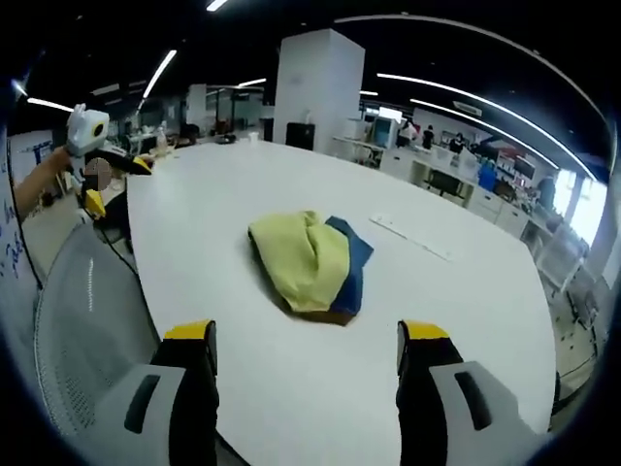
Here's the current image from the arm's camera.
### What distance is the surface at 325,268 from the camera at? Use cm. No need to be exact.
29 cm

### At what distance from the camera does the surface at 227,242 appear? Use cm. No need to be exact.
43 cm

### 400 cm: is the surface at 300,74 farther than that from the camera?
No

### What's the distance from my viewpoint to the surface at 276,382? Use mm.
201 mm

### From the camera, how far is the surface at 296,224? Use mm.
351 mm

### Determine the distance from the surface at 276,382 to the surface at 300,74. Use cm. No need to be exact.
346 cm

